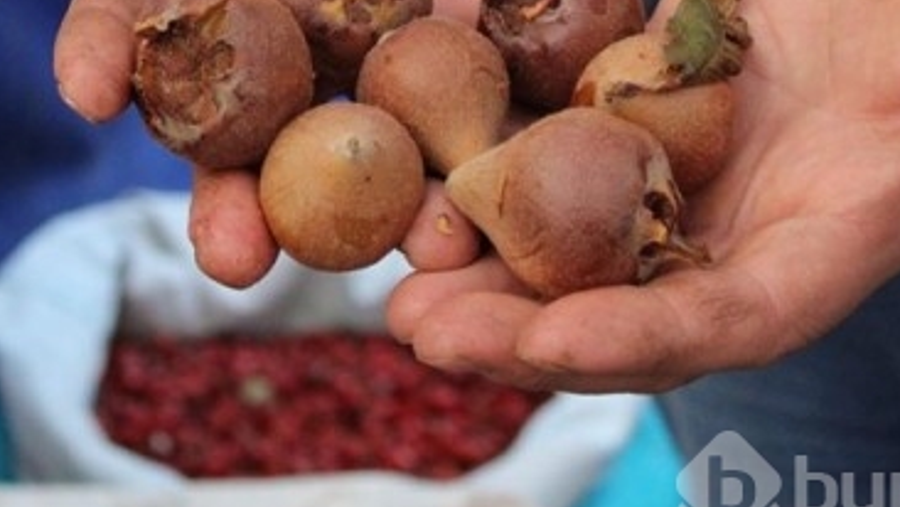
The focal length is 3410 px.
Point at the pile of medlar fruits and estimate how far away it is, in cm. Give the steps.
Pixel: (453, 97)
Edges: (138, 67), (729, 126)
Size in the image = sqrt((729 - 138)^2 + (126 - 67)^2) = 594 px
True size: about 13.1 cm
Depth = focal length * true size / size in the image = 3410 * 13.1 / 594 = 75.2 cm
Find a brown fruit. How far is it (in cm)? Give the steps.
Pixel: (576, 203)
Edges: (448, 180), (704, 254)
Size in the image = sqrt((704 - 448)^2 + (254 - 180)^2) = 266 px
True size: about 5.6 cm
Depth = focal length * true size / size in the image = 3410 * 5.6 / 266 = 71.8 cm
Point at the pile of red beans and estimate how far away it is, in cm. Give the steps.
Pixel: (303, 407)
Edges: (97, 397), (525, 422)
Size in the image = sqrt((525 - 97)^2 + (422 - 397)^2) = 429 px
True size: about 16.6 cm
Depth = focal length * true size / size in the image = 3410 * 16.6 / 429 = 131.9 cm
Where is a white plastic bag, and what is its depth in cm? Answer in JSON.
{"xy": [180, 301], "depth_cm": 136.8}
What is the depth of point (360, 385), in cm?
134.1
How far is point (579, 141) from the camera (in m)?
0.730
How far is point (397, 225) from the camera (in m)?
0.746
